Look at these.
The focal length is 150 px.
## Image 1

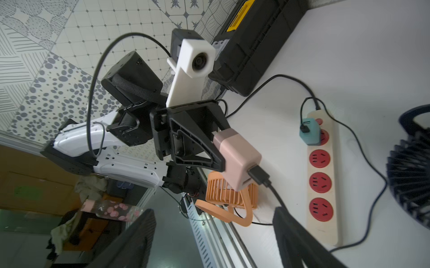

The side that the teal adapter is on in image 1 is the right.
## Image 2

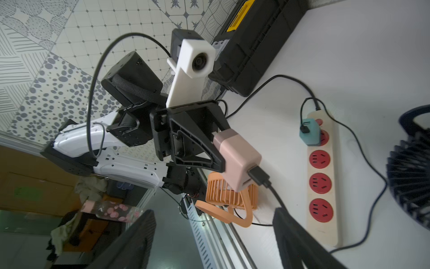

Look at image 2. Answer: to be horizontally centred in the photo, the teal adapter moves left.
